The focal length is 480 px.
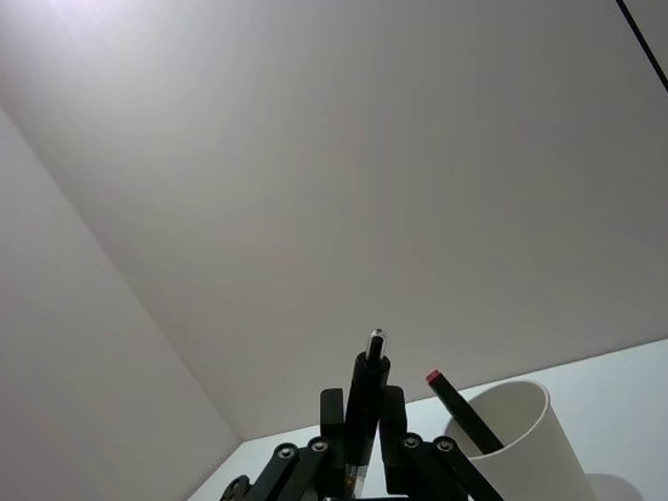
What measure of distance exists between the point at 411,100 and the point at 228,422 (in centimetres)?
79.4

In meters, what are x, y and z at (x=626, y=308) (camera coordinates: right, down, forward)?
(0.319, 0.064, 0.507)

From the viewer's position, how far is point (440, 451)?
0.146m

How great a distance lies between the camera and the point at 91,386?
85.0 cm

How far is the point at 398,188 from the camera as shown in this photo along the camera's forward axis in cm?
58.7

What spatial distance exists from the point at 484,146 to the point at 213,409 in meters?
0.770

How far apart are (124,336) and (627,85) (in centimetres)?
88.9

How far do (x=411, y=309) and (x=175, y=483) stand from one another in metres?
0.579

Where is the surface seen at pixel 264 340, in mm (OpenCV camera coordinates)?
(-121, 159, 844)

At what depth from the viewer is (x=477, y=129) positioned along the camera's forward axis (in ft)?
1.668

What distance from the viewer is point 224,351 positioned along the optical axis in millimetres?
924

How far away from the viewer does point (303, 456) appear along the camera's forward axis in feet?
0.484

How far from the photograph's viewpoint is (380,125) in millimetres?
564

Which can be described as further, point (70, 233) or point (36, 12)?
point (70, 233)

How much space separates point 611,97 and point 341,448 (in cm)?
42.9

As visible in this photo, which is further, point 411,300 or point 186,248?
point 186,248

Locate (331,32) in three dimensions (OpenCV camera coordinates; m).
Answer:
(-0.002, -0.247, 0.544)

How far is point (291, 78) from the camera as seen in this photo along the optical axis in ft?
1.956

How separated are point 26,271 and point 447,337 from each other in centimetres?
73.3

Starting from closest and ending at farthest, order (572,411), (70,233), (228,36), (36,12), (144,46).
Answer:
(572,411)
(228,36)
(144,46)
(36,12)
(70,233)

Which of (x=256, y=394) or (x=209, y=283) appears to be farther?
(x=256, y=394)

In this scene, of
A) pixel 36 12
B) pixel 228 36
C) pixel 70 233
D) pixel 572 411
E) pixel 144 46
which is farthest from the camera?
pixel 70 233

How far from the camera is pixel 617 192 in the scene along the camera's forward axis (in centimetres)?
46.4
